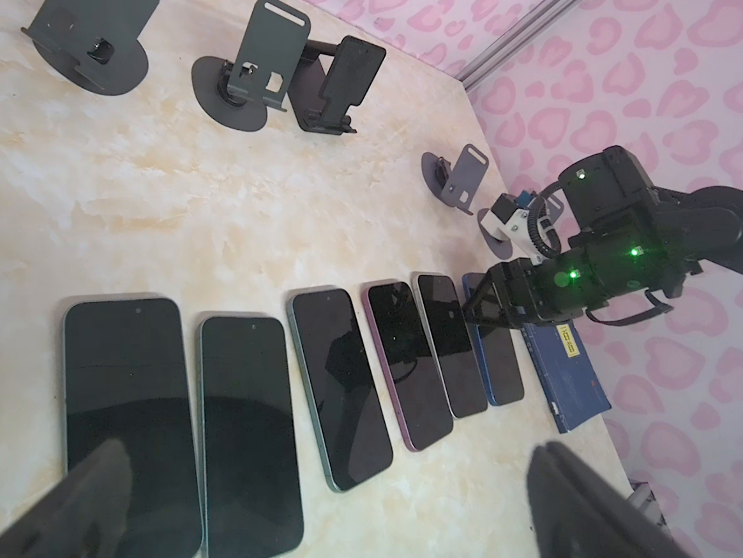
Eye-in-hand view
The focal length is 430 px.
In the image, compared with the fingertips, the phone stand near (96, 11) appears higher.
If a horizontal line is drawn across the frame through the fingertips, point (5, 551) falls below it.
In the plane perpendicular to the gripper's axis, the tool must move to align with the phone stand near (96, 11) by 162 mm left and 75 mm up.
